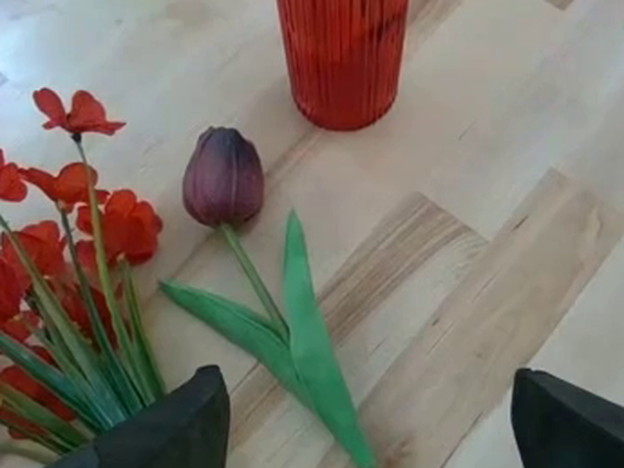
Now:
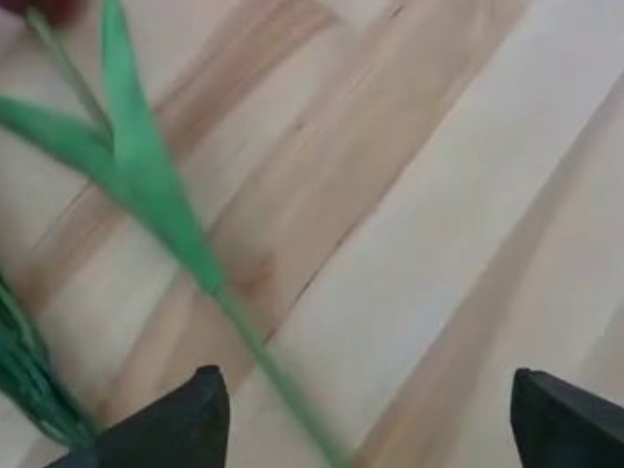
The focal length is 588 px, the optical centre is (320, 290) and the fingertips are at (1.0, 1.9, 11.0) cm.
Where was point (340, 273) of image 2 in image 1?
[472, 456]
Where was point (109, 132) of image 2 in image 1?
[284, 329]
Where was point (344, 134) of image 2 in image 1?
[474, 330]
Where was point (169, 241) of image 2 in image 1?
[327, 422]
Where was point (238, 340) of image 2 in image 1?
out of view
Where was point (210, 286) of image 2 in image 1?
[363, 465]
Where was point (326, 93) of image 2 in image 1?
[459, 293]
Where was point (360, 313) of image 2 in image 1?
out of view
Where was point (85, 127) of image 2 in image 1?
[260, 318]
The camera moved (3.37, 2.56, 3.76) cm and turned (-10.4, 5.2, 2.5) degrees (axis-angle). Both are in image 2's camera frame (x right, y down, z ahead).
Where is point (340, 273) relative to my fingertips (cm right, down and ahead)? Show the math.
In image 1: (472, 456)
Lens distortion: small
Corrected for the turn = (472, 456) rotated by (10.4, -5.2, -2.5) degrees = (417, 338)
Parallax in x = 417 - 340 = 77 px
Pixels from centre = 417 - 320 = 97 px
Depth = (focal length · move right - pixels from centre · move ahead) / parallax = (588 · 3.37 - 97 · 3.76) / 77 = (1981.56 - 364.72) / 77 = 1616.84 / 77 = 21.0 cm
Right of the camera = (x - centre x) · depth / focal length = (340 - 320) · 21.0 / 588 = 0.7 cm
Down from the camera = (y - centre y) · depth / focal length = (273 - 290) · 21.0 / 588 = -0.6 cm
From the fingertips = (right, down, depth) - fingertips = (0.7, -0.6, 21.0) - (1.0, 1.9, 11.0) = (-0.3, -2.5, 10.0) cm
Between the fingers? no
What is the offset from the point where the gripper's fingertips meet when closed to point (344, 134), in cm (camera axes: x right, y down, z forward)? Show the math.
In image 1: (474, 330)
Lens distortion: small
Corrected for the turn = (474, 330) rotated by (10.4, -5.2, -2.5) degrees = (418, 218)
Parallax in y = 218 - 134 = 84 px
Pixels from centre = 218 - 290 = -72 px
Depth = (focal length · move down - pixels from centre · move ahead) / parallax = (588 · 2.56 - (-72) · 3.76) / 84 = (1505.28 - (-270.72)) / 84 = 1776 / 84 = 21.1 cm
Right of the camera = (x - centre x) · depth / focal length = (344 - 320) · 21.1 / 588 = 0.9 cm
Down from the camera = (y - centre y) · depth / focal length = (134 - 290) · 21.1 / 588 = -5.6 cm
From the fingertips = (right, down, depth) - fingertips = (0.9, -5.6, 21.1) - (1.0, 1.9, 11.0) = (-0.1, -7.5, 10.1) cm
Between the fingers? no
